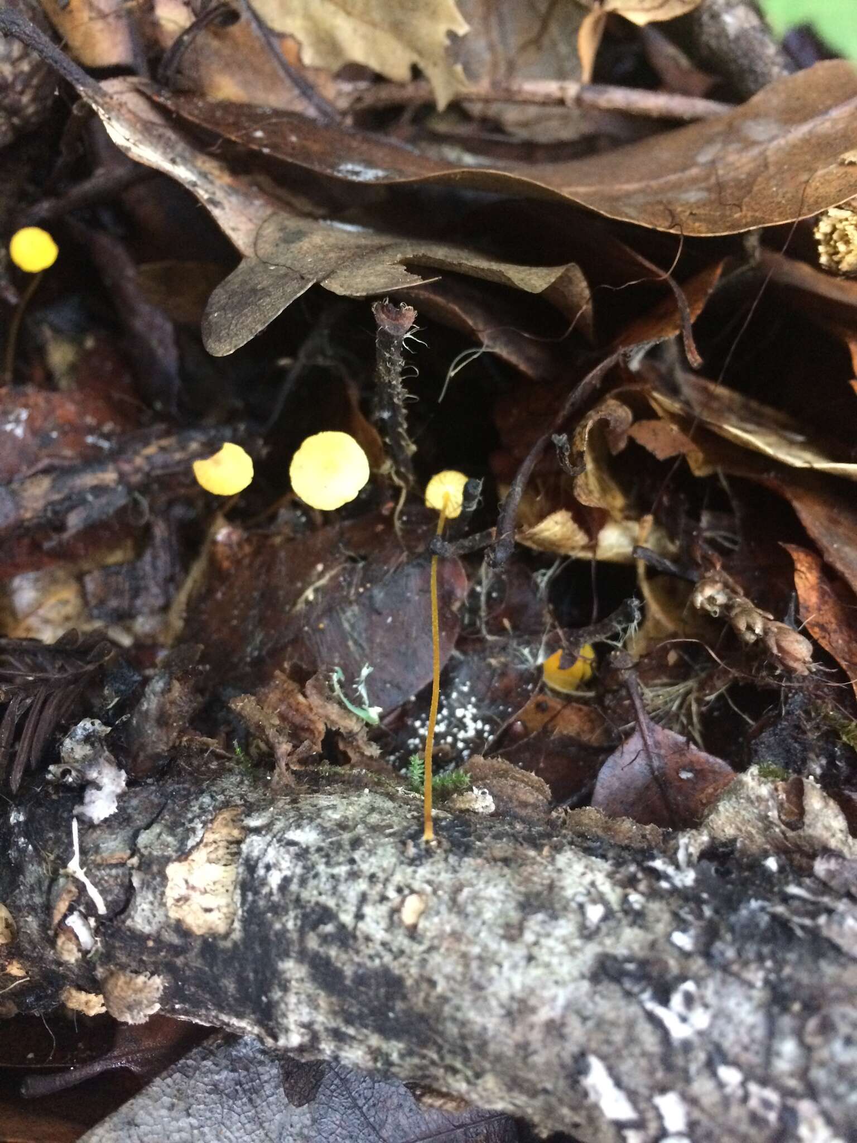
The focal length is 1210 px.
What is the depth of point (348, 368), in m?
0.148
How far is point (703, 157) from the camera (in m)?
0.135
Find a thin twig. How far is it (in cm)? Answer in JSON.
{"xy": [538, 96], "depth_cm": 14.8}
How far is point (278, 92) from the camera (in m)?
0.141
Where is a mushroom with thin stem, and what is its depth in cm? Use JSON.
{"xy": [447, 507], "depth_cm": 13.2}
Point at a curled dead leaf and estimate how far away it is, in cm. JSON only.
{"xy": [659, 779], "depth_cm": 12.0}
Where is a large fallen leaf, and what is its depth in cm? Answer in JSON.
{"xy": [287, 234], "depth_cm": 13.1}
